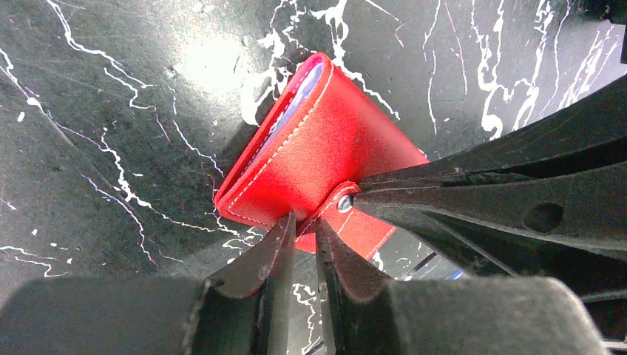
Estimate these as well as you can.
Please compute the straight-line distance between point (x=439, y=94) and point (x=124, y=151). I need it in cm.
16.0
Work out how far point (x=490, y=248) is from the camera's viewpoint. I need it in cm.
11.3
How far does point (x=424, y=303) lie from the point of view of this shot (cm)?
3.2
